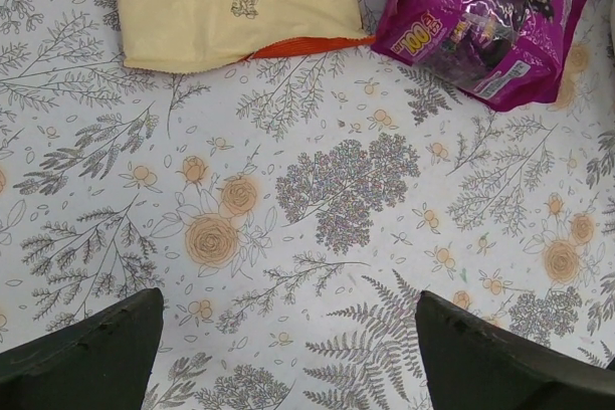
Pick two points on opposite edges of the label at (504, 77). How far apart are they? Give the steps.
Real size ≈ 4.6 cm
Edge pixels: (477, 96), (525, 63)
Size in pixels = √((525 − 477)² + (96 − 63)²) = 58 px
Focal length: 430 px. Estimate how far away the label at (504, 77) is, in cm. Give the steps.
Distance from the camera = focal length × real size / size in pixels = 430 × 4.6 / 58 = 34.1 cm
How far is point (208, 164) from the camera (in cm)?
33.2
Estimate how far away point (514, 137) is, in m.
0.40
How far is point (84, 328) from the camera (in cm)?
10.5
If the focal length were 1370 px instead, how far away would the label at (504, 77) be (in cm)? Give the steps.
Distance from the camera = focal length × real size / size in pixels = 1370 × 4.6 / 58 = 108.7 cm
